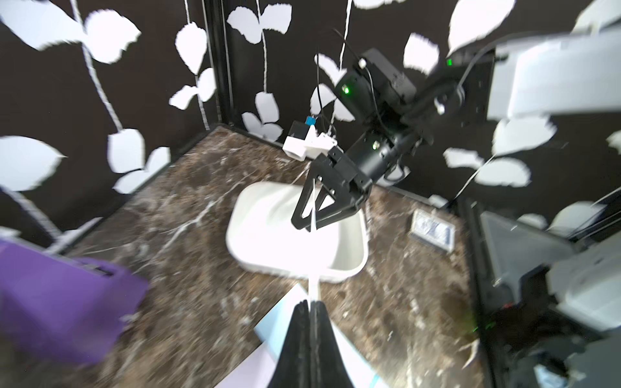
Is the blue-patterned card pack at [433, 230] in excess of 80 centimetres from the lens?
No.
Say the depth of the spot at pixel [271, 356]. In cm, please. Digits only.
32.4
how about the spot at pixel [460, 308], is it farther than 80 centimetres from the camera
No.
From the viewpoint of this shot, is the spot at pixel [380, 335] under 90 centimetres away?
Yes.
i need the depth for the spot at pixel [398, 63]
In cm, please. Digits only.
46.7
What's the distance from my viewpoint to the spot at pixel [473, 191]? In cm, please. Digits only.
58.5
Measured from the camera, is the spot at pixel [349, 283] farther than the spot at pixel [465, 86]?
Yes.
